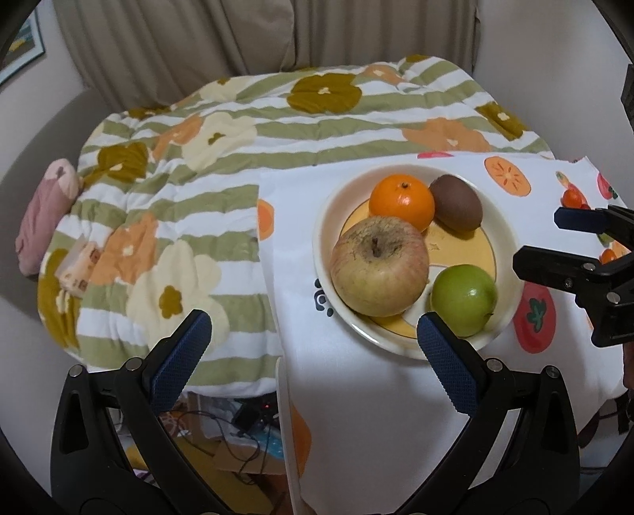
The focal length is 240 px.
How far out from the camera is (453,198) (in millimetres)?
203

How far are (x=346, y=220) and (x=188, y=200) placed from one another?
51.0 cm

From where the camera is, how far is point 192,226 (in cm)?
52.9

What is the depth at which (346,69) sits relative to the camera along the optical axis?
3.096 ft

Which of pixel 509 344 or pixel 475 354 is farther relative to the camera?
pixel 509 344

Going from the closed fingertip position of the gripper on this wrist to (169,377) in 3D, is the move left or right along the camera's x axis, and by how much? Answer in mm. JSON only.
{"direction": "left", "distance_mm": 51}

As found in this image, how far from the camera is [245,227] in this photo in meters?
0.511

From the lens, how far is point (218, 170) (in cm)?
61.2

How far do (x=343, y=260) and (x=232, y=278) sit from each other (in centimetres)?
35.6

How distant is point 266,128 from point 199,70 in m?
0.693

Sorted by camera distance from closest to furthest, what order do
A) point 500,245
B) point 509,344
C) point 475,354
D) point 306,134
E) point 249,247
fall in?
point 475,354 < point 509,344 < point 500,245 < point 249,247 < point 306,134

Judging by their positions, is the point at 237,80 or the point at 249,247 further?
the point at 237,80

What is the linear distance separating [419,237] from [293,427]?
166 millimetres

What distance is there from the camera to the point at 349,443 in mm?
137

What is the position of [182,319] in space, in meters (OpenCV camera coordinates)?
(-0.262, 0.151, 0.411)

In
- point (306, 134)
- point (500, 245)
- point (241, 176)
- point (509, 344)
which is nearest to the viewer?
point (509, 344)

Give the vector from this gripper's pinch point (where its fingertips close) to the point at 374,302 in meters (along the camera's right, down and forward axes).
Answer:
(0.037, 0.003, 0.017)

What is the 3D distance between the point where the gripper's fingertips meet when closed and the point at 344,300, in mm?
37

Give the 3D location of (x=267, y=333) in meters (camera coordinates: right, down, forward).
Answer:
(-0.092, 0.175, 0.442)

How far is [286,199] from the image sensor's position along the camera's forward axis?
274mm

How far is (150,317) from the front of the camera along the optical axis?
1.324ft

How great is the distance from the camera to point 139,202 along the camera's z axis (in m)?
0.583

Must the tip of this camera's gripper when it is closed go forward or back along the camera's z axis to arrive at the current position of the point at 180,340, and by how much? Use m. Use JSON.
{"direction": "back", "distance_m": 0.053}

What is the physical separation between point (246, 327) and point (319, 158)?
44.0 cm

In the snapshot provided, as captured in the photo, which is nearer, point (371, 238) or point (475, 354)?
point (475, 354)

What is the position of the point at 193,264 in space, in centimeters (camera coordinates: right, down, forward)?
(-26.0, 4.8, 47.3)

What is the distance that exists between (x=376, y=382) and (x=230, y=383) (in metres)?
0.416
